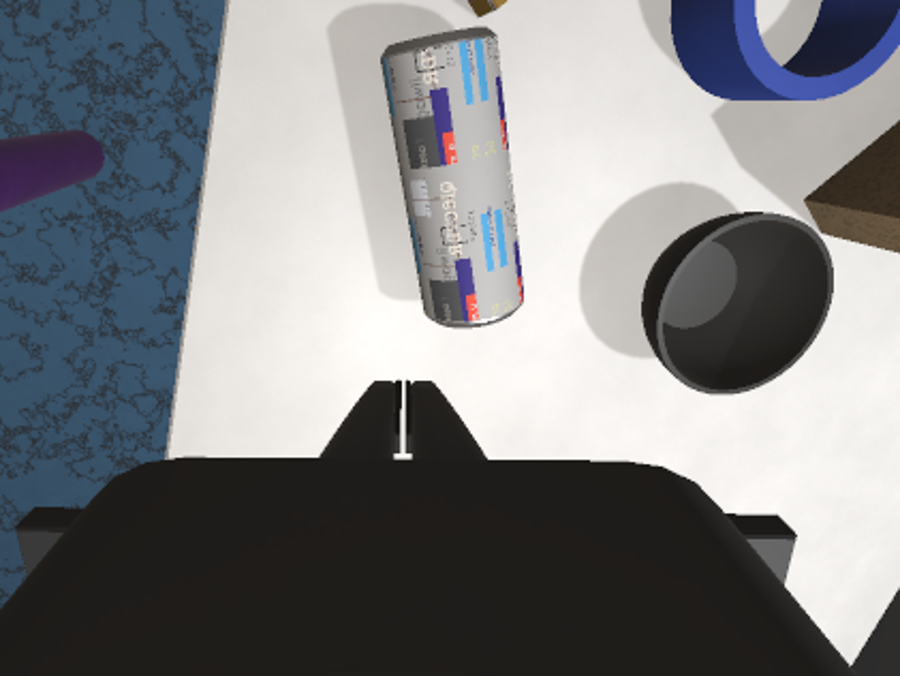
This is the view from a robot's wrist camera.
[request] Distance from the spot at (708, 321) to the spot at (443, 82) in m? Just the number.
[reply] 0.234
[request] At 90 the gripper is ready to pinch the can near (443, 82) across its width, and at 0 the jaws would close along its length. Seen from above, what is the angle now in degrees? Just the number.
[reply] 80
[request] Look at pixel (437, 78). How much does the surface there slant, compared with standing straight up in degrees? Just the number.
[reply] 72
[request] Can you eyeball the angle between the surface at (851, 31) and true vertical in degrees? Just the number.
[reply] 0
